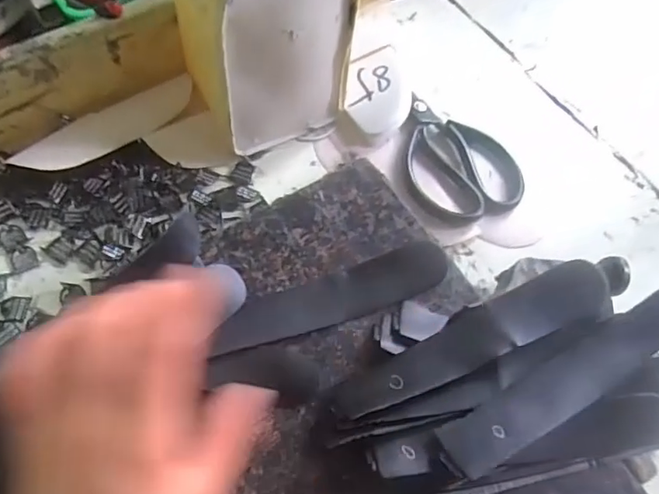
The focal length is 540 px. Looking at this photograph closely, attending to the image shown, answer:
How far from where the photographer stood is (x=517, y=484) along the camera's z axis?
0.330 m

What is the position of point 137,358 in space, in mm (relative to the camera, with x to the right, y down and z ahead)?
(-86, 50, 232)

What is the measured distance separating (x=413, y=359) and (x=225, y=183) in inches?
8.34

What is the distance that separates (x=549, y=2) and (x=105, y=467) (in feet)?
2.055

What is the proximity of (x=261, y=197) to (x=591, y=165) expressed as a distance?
293 millimetres

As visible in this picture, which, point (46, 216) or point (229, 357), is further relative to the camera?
point (46, 216)

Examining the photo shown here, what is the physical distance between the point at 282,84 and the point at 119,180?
150 millimetres

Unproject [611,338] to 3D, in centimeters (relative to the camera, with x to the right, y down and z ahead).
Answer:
(17.7, 6.0, 34.7)

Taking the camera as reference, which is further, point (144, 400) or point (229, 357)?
point (229, 357)

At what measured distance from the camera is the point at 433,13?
1.881 feet

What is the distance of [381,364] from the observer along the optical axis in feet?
1.161

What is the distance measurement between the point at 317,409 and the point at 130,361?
147 mm

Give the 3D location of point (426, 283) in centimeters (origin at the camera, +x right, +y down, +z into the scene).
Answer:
(6.9, 2.8, 39.0)

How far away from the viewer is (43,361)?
24.0cm

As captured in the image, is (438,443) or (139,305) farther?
(438,443)

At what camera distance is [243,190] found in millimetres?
444

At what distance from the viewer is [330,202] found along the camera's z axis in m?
0.421

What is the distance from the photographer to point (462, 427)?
31.9 centimetres

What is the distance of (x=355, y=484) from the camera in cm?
32.3

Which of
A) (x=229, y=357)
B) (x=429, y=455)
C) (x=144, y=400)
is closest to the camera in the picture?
(x=144, y=400)

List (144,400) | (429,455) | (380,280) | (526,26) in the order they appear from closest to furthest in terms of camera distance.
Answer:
1. (144,400)
2. (429,455)
3. (380,280)
4. (526,26)

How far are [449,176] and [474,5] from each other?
0.242 meters

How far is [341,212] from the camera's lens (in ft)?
1.371
